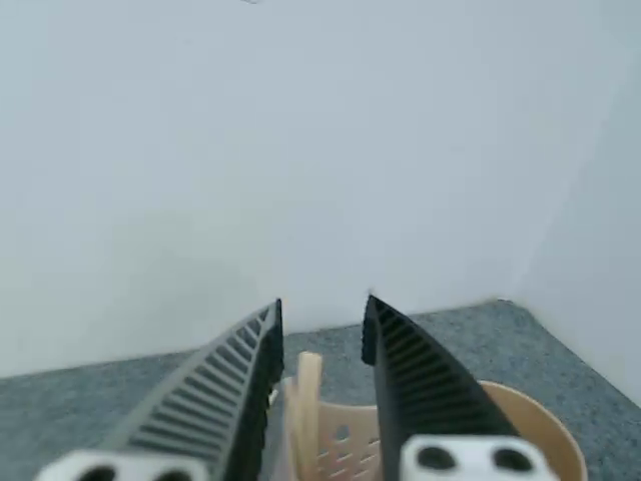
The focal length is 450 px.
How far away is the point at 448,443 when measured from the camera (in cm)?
7.6

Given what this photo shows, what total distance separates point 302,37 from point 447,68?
0.16 metres

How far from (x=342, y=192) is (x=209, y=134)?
0.15 metres

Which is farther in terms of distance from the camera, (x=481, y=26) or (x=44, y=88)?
(x=481, y=26)

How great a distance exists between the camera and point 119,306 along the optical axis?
0.41 metres

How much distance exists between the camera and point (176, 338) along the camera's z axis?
0.46 m

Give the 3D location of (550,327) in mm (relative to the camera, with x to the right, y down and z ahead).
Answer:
(339, 125, 666)

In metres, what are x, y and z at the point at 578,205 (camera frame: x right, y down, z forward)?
(0.347, -0.048, 0.608)

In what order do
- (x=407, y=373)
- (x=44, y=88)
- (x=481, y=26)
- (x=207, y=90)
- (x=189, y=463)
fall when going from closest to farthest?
(x=189, y=463) → (x=407, y=373) → (x=44, y=88) → (x=207, y=90) → (x=481, y=26)

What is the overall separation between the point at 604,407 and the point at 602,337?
0.09m

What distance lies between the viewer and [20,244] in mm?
343

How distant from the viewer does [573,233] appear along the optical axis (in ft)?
2.03

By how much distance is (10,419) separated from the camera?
1.190ft

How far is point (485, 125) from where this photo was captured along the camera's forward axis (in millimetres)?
498

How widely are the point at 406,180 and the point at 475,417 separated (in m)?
0.42

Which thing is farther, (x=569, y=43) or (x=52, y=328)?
(x=569, y=43)

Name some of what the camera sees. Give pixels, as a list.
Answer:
- chopstick (306,386)

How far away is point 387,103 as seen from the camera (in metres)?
0.43
